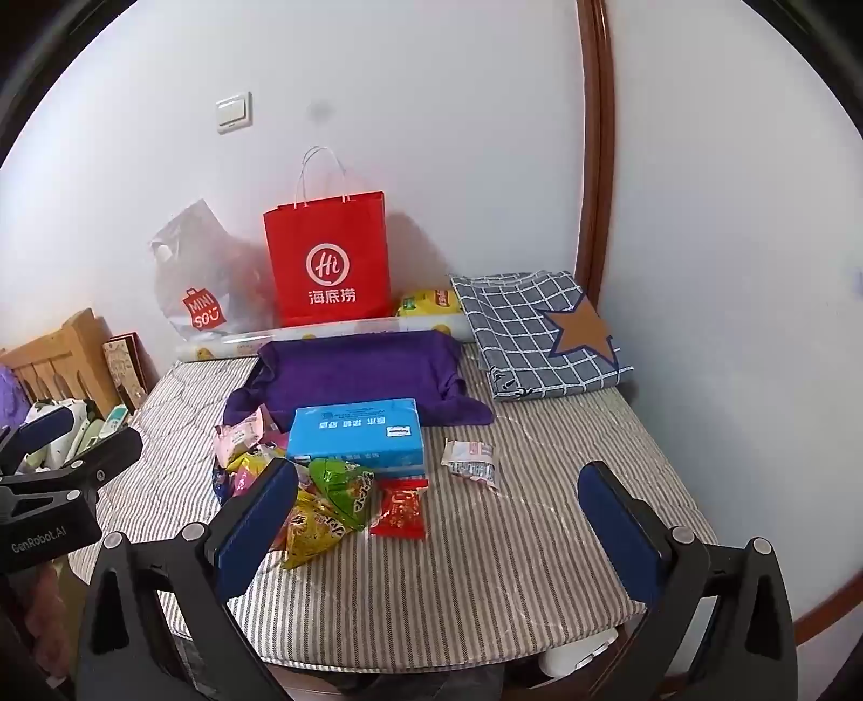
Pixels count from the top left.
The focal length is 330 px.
By the rule that equal-sized things look smaller with distance, which of two equal-sized objects at these positions would seem largest, the small white packet @ column 470, row 459 or the star?
[1] the small white packet
[2] the star
1

If a divider were set up midway between the small white packet @ column 470, row 459 and the yellow packet @ column 308, row 531, which compartment would the small white packet @ column 470, row 459 end up in, from the camera's view: right or left?
[1] right
[2] left
1

To place a cup beside the red packet @ column 399, row 510 on the side away from the star, should it go left or right of the red packet @ column 399, row 510 in the image?
[1] right
[2] left
2

Measured horizontally, which side edge of the photo is a longer distance from the star: right or left?
[1] right
[2] left
2

